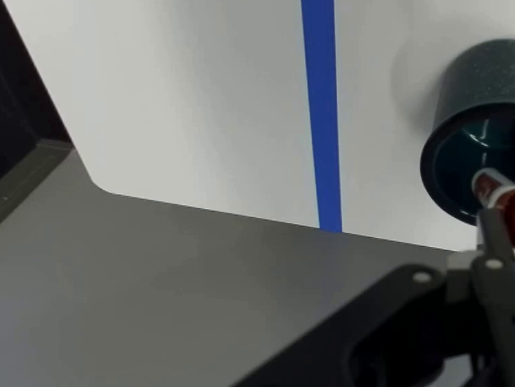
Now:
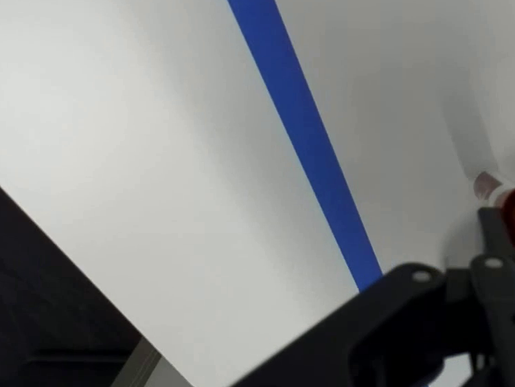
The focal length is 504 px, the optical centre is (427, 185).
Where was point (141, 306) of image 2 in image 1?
[69, 73]
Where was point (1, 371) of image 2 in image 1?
out of view
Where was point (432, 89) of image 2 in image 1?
out of view
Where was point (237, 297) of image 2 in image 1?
[183, 79]
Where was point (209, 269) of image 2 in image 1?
[164, 39]
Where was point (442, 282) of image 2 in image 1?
on the gripper
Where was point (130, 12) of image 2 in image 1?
out of view
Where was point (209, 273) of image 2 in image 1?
[161, 44]
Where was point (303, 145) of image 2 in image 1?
out of view
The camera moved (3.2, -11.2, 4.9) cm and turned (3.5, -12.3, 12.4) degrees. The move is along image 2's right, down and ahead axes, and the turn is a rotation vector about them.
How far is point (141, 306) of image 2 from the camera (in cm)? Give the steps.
Match in image 1: (69, 73)
Lens distortion: small
Without the rotation = (69, 73) rotated by (-3.5, 12.3, -12.4) degrees = (203, 175)
Shift in y = 175 − 306 = -131 px
Pixels from centre = 175 − 185 = -10 px
Depth = (focal length × move down − pixels from centre × move ahead) ÷ shift = (504 × (-11.2) − (-10) × 4.9) ÷ (-131) = (-5644.8 − (-49)) ÷ (-131) = -5595.8 ÷ (-131) = 42.7 cm
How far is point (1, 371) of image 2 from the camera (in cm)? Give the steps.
Match in image 1: out of view, so can't triangulate
Estimated depth ≈ 194.8 cm
